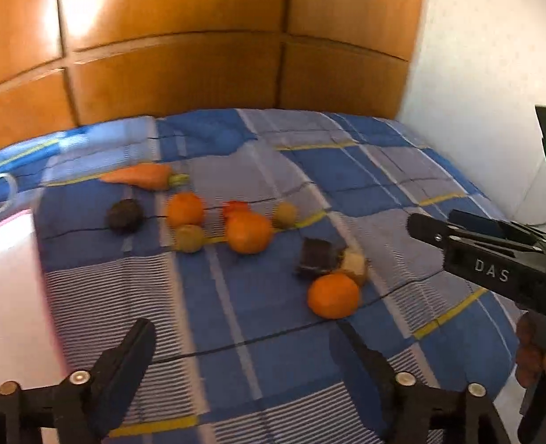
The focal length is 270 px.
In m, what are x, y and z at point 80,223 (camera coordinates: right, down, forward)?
(-0.207, -0.003, 0.242)

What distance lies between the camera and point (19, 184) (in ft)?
0.88

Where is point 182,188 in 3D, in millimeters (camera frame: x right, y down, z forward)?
(-106, -40, 306)

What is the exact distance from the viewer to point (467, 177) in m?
0.53

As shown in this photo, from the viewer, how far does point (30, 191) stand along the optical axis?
0.26 meters

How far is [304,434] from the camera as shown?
13.4cm

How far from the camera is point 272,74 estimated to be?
0.48 meters

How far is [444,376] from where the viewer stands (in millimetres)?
170

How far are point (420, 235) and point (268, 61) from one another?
43.5 centimetres

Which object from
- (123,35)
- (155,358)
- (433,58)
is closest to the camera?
(155,358)

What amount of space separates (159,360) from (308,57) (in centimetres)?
56.1

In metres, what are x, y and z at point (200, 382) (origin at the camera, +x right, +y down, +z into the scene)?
(-0.046, 0.105, 0.152)

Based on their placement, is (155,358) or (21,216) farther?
(21,216)

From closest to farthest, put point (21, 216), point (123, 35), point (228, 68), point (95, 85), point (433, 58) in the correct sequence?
point (21, 216), point (123, 35), point (95, 85), point (228, 68), point (433, 58)

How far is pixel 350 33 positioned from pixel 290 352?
0.60m

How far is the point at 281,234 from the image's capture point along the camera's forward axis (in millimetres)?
273

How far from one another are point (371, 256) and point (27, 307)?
325 millimetres

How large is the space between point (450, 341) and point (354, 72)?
0.56 m

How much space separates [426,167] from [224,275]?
434mm

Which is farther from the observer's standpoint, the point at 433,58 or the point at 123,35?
the point at 433,58

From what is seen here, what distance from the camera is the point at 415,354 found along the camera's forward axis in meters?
0.18

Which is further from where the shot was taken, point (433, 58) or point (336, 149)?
point (433, 58)

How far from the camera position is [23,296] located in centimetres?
16.2
